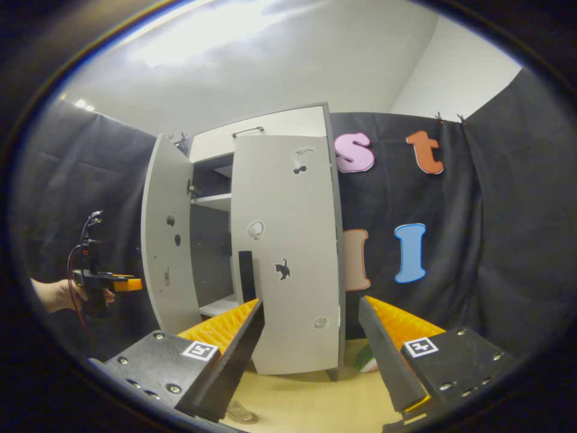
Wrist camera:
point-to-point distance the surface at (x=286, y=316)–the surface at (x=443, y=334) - 47 centimetres
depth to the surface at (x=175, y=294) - 49 centimetres
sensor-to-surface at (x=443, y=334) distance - 6 centimetres
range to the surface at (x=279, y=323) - 46 centimetres
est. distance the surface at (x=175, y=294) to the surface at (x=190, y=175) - 47 centimetres
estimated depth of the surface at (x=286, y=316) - 46 centimetres
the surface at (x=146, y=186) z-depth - 44 centimetres
